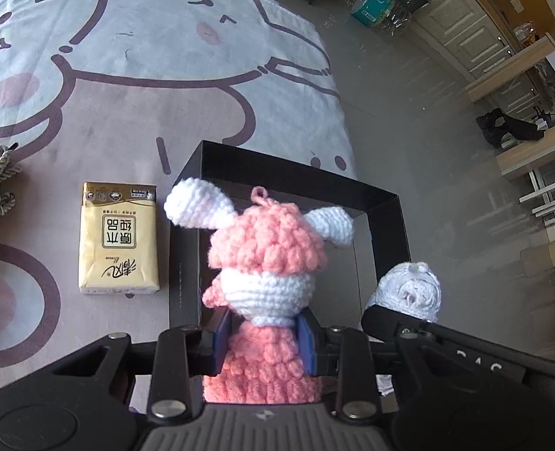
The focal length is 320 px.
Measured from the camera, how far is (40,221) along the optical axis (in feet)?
0.62

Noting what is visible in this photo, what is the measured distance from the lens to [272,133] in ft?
1.11

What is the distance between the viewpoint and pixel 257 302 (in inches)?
5.16

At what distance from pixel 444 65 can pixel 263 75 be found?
1786 mm

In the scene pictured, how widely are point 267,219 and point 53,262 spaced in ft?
0.53

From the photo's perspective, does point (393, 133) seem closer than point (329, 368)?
No

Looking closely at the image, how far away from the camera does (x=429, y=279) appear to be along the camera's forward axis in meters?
0.18

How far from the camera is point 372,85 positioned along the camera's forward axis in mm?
904

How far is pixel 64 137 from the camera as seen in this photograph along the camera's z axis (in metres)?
0.22

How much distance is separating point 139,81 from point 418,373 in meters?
0.32

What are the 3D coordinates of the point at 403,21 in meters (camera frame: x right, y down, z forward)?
(0.518, -0.829, 1.051)

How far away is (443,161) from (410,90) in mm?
307

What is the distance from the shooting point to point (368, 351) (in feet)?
0.28

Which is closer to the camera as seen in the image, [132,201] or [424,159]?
[132,201]

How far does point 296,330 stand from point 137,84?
265 mm

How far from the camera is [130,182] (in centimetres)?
23.7

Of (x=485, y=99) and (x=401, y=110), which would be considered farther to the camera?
(x=485, y=99)

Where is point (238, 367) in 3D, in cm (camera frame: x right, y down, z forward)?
(-1.6, 6.1, 12.9)

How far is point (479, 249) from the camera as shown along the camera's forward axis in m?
0.97

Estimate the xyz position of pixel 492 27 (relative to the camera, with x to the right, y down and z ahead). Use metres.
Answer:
(1.345, -1.242, 1.398)

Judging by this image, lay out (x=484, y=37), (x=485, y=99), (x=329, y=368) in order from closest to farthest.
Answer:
(x=329, y=368) → (x=484, y=37) → (x=485, y=99)

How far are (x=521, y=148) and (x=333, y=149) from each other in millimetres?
1659

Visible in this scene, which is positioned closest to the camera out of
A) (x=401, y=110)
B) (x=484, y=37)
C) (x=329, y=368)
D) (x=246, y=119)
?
(x=329, y=368)
